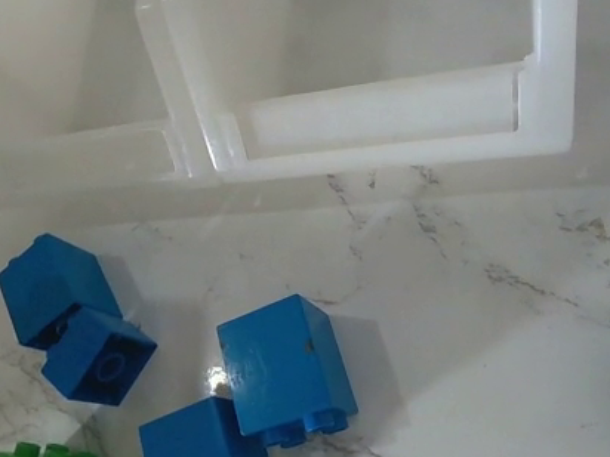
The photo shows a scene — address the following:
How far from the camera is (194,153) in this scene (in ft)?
0.720

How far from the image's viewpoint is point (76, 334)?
218 mm

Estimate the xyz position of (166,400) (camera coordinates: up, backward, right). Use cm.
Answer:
(-7.0, -22.9, -5.6)

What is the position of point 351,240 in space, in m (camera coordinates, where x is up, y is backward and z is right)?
(-0.005, -0.226, 0.018)

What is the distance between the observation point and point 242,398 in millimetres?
184

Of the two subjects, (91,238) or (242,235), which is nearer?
(242,235)

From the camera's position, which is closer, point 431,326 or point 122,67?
point 431,326

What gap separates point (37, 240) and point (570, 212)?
0.208 m

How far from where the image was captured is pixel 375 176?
9.12 inches

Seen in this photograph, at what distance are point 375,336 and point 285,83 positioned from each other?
11.8 cm

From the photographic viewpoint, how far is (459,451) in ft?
0.608

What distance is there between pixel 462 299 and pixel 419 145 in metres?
0.055

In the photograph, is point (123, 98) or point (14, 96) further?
point (123, 98)

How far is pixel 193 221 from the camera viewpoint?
25.6 cm

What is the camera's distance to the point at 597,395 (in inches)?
7.02

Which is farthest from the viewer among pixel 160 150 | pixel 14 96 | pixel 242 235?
pixel 14 96

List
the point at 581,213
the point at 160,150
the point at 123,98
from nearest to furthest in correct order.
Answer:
the point at 581,213 → the point at 160,150 → the point at 123,98

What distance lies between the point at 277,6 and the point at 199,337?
0.145 m

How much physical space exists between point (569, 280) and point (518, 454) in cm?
5.8

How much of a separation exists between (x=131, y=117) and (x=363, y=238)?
13.9 cm

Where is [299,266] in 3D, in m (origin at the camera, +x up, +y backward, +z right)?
(-0.015, -0.229, -0.002)

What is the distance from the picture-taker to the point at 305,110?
0.201 meters

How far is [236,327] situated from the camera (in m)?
0.195
